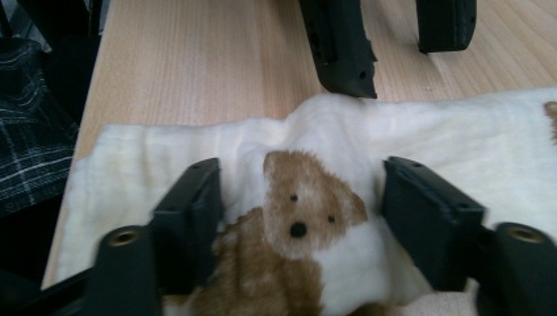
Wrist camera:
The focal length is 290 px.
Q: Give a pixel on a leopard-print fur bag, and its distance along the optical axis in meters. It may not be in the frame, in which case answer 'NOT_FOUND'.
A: NOT_FOUND
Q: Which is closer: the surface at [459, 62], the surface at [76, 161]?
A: the surface at [76, 161]
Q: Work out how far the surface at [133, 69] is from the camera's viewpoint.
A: 0.138 metres
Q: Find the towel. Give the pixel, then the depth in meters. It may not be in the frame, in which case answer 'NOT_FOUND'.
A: [309, 211], 0.076 metres
